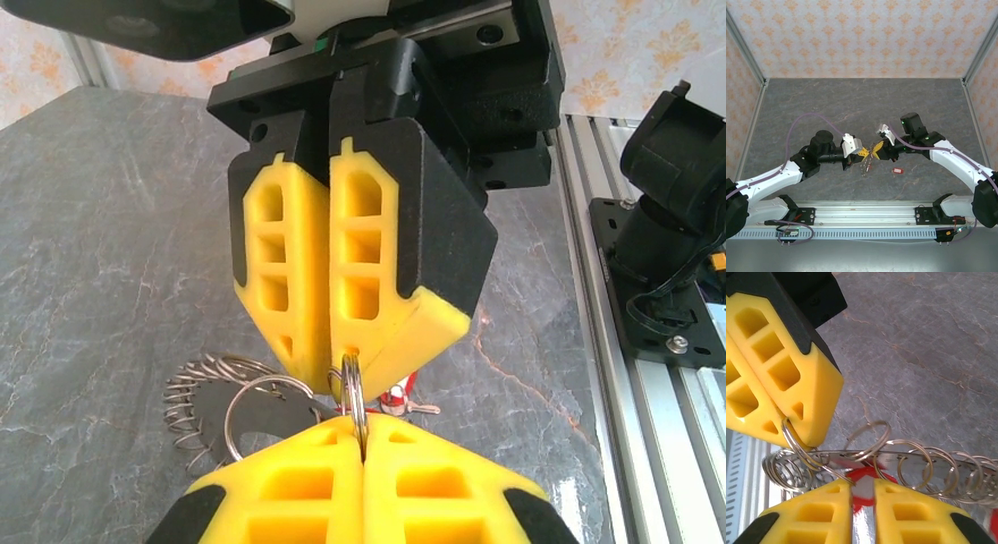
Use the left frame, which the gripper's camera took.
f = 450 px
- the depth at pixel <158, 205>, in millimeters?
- About 463 millimeters from the camera.
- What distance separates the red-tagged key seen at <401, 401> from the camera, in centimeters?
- The depth is 29.9 centimeters.
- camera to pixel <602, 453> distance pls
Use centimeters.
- Roughly 27.8 centimeters from the viewpoint.
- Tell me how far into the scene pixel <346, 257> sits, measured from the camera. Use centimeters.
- Pixel <346, 257> sits about 10.8 centimeters away.
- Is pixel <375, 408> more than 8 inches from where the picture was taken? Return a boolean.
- true
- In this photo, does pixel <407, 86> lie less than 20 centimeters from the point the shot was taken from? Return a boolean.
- true
